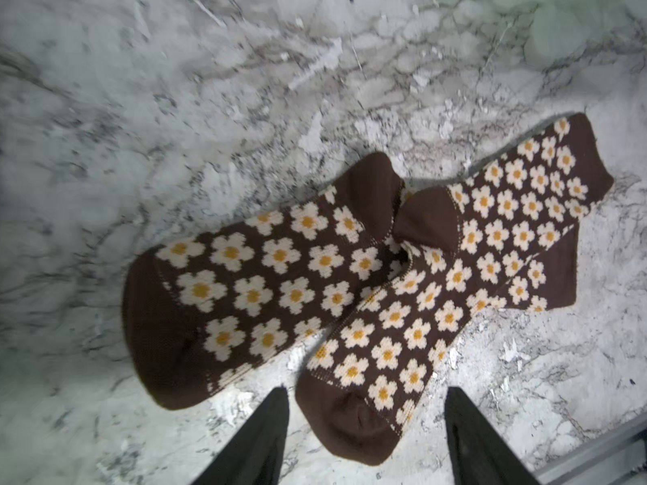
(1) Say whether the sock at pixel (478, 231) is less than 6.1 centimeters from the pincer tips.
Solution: No.
